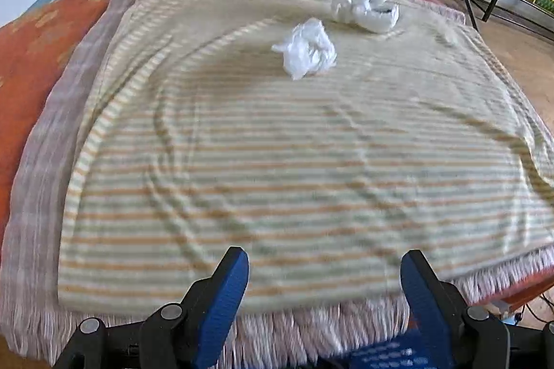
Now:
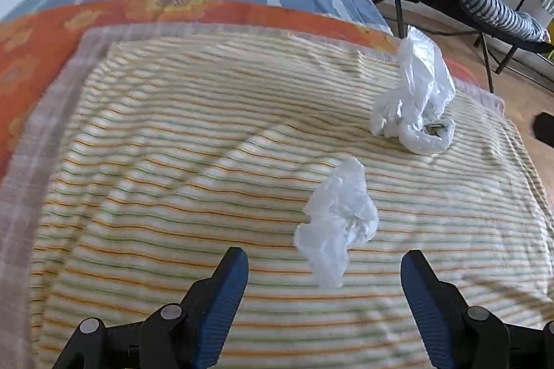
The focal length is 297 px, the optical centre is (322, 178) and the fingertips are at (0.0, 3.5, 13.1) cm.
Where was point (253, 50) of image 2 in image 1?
out of view
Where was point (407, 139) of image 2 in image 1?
[357, 16]
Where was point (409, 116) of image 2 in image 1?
[358, 2]
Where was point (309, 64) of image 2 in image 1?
out of view
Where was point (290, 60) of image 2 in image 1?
out of view
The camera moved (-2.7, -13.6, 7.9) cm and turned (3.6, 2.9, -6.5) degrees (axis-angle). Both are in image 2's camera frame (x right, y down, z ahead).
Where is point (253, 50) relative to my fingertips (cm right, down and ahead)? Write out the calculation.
In image 1: out of view, so can't triangulate
Estimated depth ≈ 30.6 cm
Right of the camera ≈ -7.8 cm
Down from the camera ≈ -14.4 cm
Offset = (right, down, depth) - fingertips = (-7.8, -14.4, 30.6) - (0.0, 3.5, 13.1) = (-7.8, -17.9, 17.5) cm
Between the fingers? no
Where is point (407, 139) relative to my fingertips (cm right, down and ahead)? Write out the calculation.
In image 1: (357, 16)
Lens distortion: too large to triangulate
Estimated depth ≈ 26.1 cm
Right of the camera ≈ 7.7 cm
Down from the camera ≈ -3.6 cm
Offset = (right, down, depth) - fingertips = (7.7, -3.6, 26.1) - (0.0, 3.5, 13.1) = (7.7, -7.1, 13.0) cm
Between the fingers? no
